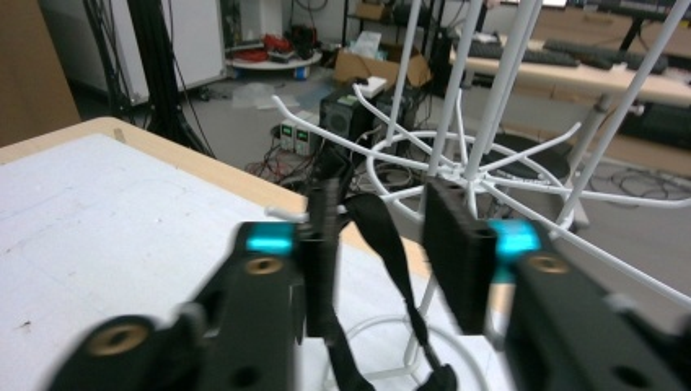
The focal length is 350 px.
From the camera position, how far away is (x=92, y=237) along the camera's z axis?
0.397 m

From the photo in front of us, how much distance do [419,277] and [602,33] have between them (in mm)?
2044

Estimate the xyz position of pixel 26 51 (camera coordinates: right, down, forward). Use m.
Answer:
(-1.379, -0.631, 1.529)

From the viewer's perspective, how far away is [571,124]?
1607 mm

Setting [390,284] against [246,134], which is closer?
[390,284]

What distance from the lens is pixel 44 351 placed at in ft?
0.950

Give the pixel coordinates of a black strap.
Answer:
(388, 253)

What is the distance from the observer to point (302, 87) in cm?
273.7

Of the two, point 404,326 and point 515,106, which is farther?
point 515,106

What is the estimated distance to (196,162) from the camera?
57.1cm

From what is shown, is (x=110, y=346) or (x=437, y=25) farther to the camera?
(x=437, y=25)

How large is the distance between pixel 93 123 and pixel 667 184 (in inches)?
104.15

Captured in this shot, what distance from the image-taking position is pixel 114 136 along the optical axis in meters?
0.627

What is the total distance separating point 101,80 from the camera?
2007mm

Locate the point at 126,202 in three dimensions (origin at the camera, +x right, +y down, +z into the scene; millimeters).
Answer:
(-279, 8, 451)

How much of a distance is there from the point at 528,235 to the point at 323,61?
3312mm

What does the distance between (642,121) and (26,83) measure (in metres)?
3.145

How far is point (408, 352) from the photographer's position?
0.301 m
